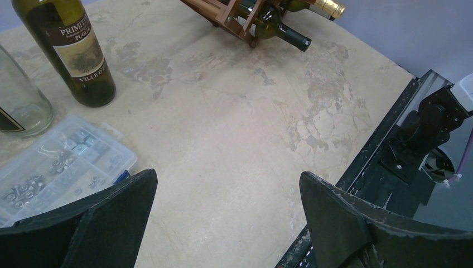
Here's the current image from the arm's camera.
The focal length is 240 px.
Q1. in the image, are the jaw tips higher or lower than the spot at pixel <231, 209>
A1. Higher.

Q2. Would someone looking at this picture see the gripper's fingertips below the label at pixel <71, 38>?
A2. Yes.

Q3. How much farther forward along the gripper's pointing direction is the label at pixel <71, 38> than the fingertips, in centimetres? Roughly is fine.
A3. 23 cm.

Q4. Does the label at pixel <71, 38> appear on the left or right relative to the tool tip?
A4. Left.

